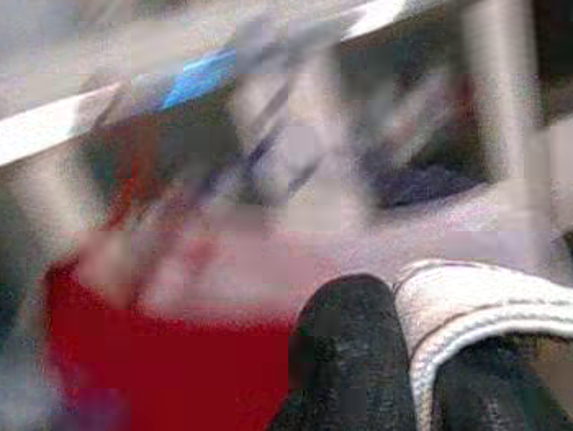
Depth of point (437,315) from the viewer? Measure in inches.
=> ~2.9 in
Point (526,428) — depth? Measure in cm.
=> ~5.9 cm
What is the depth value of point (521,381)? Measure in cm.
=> ~6.4 cm
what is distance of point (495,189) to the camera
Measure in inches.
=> ~41.1 in
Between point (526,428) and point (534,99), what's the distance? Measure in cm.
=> ~103.9 cm
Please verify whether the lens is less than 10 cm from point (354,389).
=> Yes
